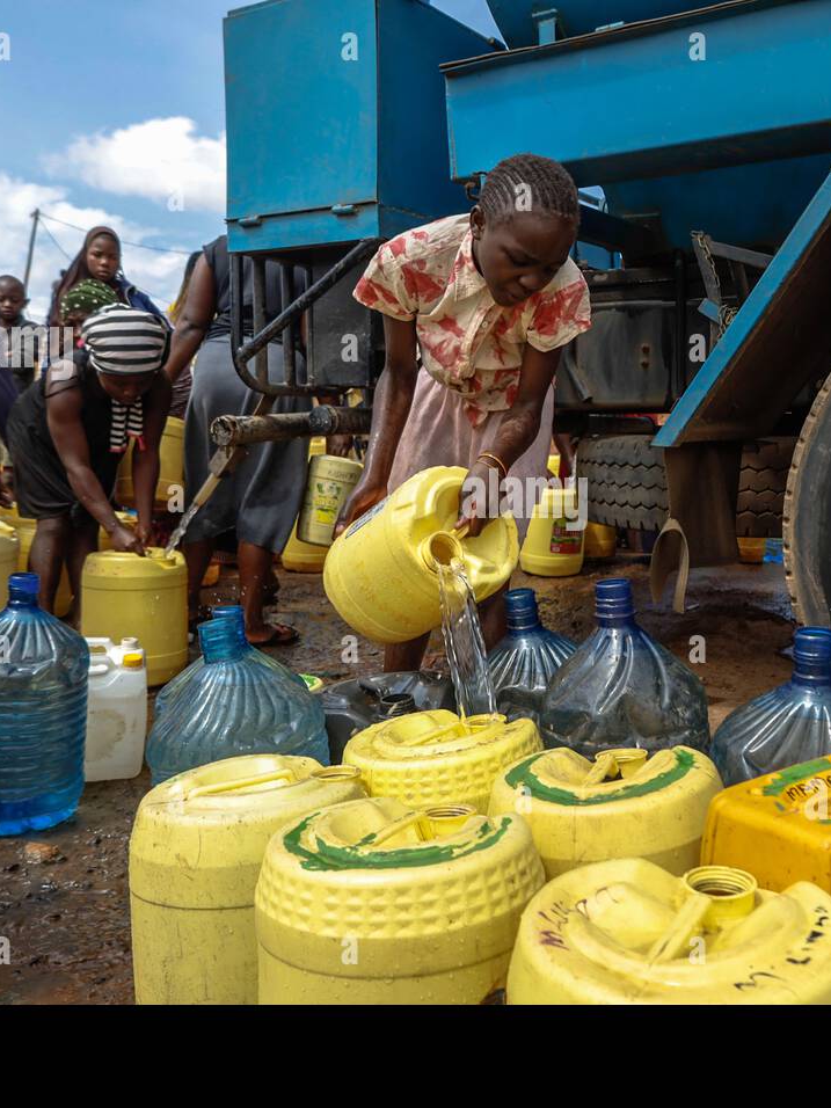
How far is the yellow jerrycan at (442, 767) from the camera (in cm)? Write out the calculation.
Endpoints: (349, 739), (534, 753)
True size ≈ 31.5 cm
Size in the image = sqrt((534 - 349)^2 + (753 - 739)^2) = 186 px
Focal length ≈ 980 px
Distance = focal length * true size / size in the image = 980 * 31.5 / 186 = 166.0 cm
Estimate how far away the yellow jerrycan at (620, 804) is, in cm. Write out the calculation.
Endpoints: (491, 792), (722, 789)
True size ≈ 33.8 cm
Size in the image = sqrt((722 - 491)^2 + (792 - 789)^2) = 231 px
Distance = focal length * true size / size in the image = 980 * 33.8 / 231 = 143.4 cm
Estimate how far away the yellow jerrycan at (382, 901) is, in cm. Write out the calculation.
Endpoints: (255, 888), (541, 888)
True size ≈ 34.9 cm
Size in the image = 541 - 255 = 286 px
Distance = focal length * true size / size in the image = 980 * 34.9 / 286 = 119.6 cm
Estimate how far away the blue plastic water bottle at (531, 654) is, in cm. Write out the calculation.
Endpoints: (535, 591), (501, 713)
True size ≈ 33.3 cm
Size in the image = sqrt((535 - 501)^2 + (713 - 591)^2) = 127 px
Distance = focal length * true size / size in the image = 980 * 33.3 / 127 = 257.0 cm
